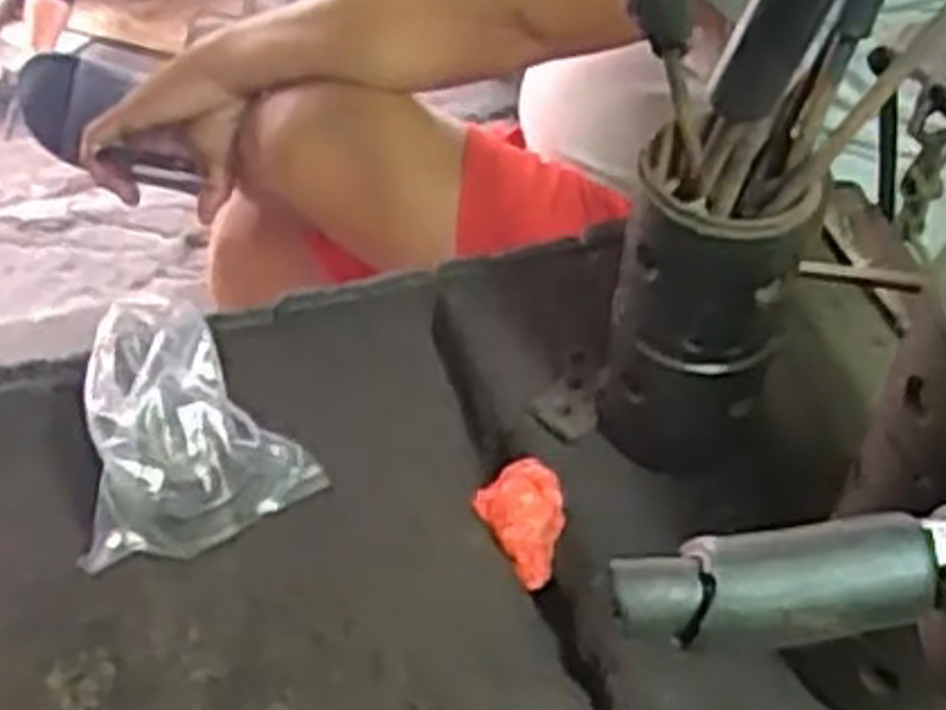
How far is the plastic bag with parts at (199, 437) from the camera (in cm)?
65.8
